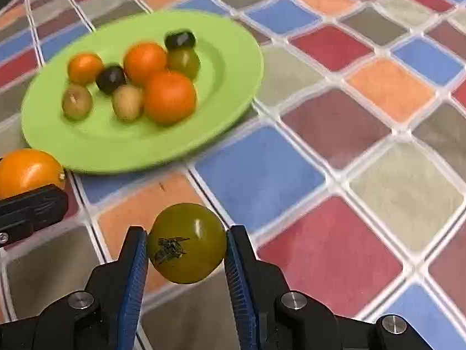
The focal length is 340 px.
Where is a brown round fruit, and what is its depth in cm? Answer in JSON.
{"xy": [126, 98], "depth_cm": 25.9}
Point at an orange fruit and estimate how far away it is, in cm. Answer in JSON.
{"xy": [170, 95], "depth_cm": 24.2}
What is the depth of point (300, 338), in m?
0.07
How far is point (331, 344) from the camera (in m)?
0.06
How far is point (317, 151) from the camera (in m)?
0.23
